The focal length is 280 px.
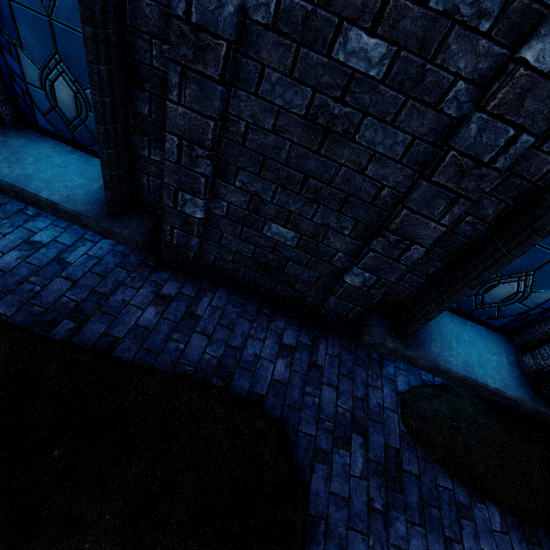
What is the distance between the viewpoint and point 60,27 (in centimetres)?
233

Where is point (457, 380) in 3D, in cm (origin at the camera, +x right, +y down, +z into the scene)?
(200, 115, 302)

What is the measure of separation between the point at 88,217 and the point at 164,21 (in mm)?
1796

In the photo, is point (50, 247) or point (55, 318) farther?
point (50, 247)

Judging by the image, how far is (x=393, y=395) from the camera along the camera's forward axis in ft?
10.5

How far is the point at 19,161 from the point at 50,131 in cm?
50

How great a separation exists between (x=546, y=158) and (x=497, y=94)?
0.60 metres

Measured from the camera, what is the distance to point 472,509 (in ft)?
8.77

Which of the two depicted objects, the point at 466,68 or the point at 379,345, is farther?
the point at 379,345

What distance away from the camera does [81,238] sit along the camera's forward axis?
10.6 ft

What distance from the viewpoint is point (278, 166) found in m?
2.28

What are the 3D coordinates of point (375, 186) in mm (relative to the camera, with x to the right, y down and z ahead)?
(808, -711, 2199)

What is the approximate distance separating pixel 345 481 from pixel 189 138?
326 centimetres

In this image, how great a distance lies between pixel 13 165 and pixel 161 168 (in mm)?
1582

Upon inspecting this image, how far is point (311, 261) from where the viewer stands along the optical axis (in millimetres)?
2881

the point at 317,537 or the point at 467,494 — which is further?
the point at 467,494

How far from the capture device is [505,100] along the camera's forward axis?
1.62 m

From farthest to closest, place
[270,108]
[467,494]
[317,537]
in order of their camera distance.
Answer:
[467,494]
[317,537]
[270,108]

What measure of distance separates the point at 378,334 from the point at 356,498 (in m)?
1.47

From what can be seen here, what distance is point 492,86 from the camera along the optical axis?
162cm

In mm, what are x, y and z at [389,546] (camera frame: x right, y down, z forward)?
(947, 2238, 2270)

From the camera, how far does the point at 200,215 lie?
2.73 metres

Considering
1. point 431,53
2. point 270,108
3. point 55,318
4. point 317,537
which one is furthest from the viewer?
point 55,318
